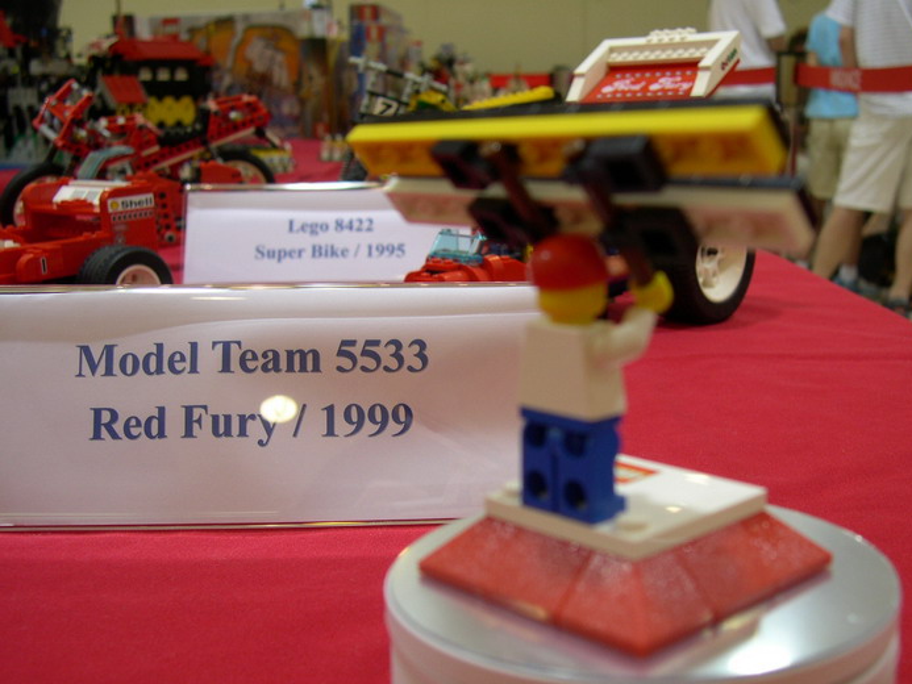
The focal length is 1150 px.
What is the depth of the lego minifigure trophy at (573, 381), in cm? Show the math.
Endpoints: (631, 39), (631, 657)
Physical span ≈ 9.9 cm
Span in pixels = 657 − 39 = 618 px
Depth = focal length × physical span ÷ span in pixels = 1150 × 9.9 ÷ 618 = 18.4 cm
